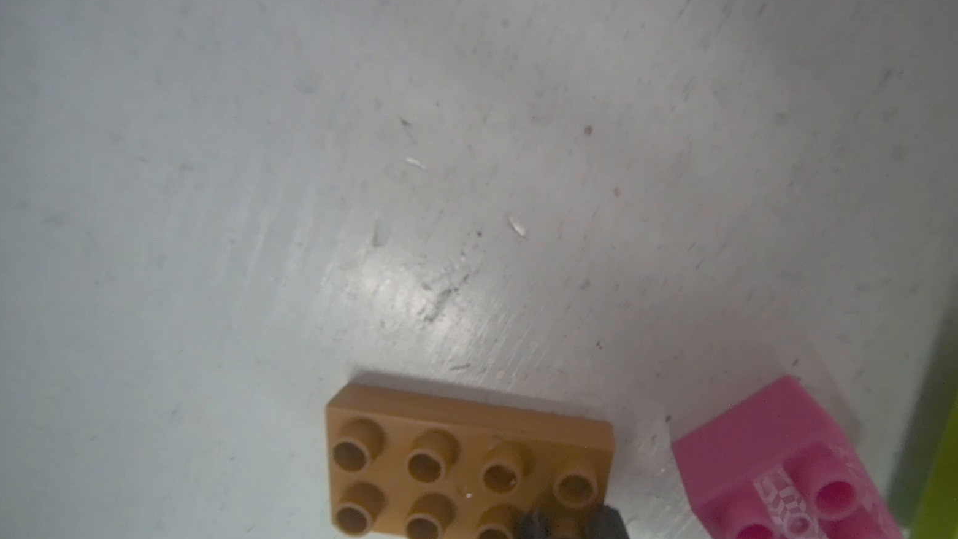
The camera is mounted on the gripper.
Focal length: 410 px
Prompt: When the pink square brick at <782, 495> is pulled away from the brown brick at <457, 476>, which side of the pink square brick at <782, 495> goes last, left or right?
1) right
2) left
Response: 2) left

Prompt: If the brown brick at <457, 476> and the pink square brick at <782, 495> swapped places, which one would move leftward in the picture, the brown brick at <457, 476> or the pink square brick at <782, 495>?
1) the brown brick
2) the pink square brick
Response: 2) the pink square brick

